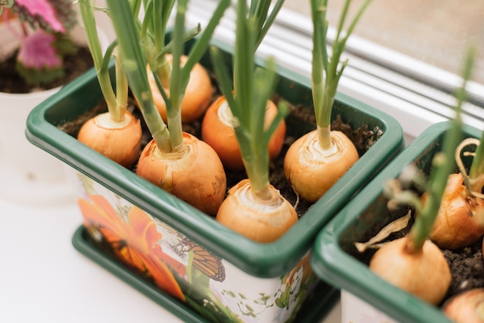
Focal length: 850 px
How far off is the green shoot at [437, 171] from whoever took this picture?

24.8 inches

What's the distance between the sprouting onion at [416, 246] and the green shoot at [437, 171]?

2.9 inches

